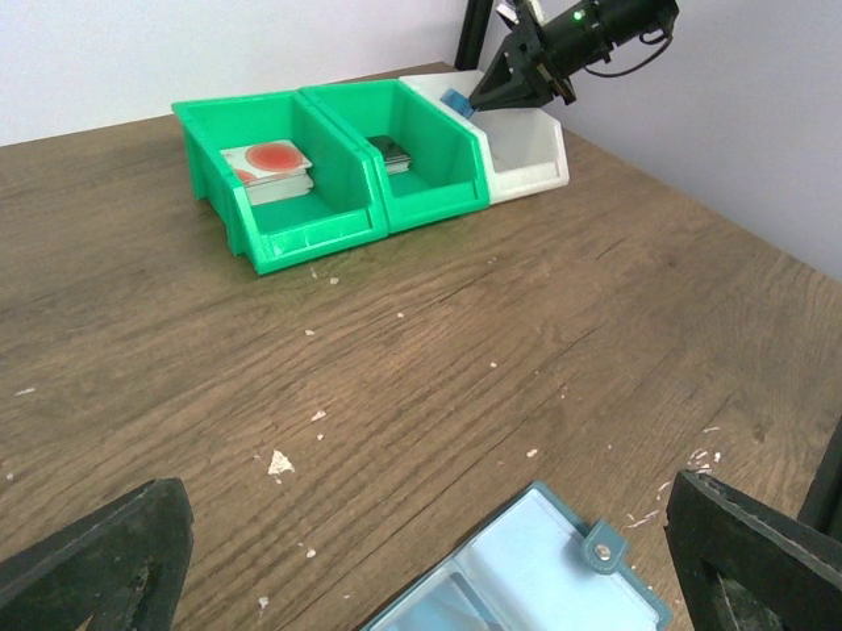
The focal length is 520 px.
How far do the fingertips need to slide left or right to match up with the green bin at (340, 216)? Reply in plain English.
Answer:
Just about 73 millimeters left.
What's the along-axis gap between the gripper tips and the green bin at (340, 216)? Reply in plain English.
Answer:
353 millimeters or so.
